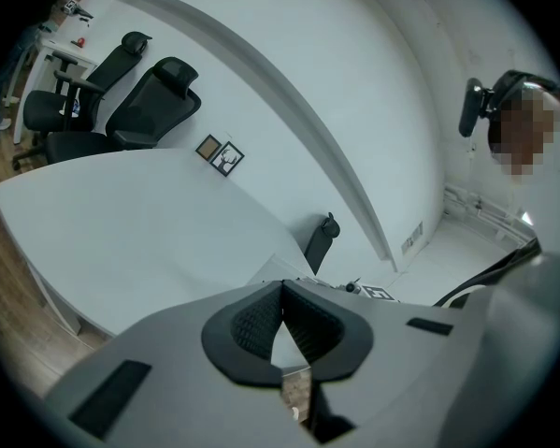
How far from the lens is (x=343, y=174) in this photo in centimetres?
109.2

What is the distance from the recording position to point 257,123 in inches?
31.60

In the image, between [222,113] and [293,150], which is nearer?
[222,113]

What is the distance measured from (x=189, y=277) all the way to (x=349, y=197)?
134.8cm

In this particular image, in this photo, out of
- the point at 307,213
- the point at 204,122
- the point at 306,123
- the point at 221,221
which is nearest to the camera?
the point at 221,221

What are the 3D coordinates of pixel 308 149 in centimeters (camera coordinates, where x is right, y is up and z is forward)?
(21.5, 55.7, 95.7)

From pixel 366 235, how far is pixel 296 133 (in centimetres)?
139.2

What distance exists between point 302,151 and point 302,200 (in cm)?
39.2

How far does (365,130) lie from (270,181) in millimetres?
823

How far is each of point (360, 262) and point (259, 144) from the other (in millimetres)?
1887

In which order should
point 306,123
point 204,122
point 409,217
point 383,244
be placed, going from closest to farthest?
point 204,122 < point 306,123 < point 409,217 < point 383,244

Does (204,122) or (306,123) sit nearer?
(204,122)

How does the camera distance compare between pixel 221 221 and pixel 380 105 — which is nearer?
pixel 221 221

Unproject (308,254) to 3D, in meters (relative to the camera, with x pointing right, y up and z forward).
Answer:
(0.211, -0.235, 1.043)

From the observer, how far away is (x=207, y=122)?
0.720 meters

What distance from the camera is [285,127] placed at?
85.1 centimetres

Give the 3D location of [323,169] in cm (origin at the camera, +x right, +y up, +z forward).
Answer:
(34.5, 43.5, 105.7)

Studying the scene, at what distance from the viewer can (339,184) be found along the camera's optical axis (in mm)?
1153

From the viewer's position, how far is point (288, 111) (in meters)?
0.799

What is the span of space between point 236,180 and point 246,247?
62.9 centimetres

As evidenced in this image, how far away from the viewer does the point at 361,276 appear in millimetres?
1964

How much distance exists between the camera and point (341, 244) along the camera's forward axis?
4.875 ft

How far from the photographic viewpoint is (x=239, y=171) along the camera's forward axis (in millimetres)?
922
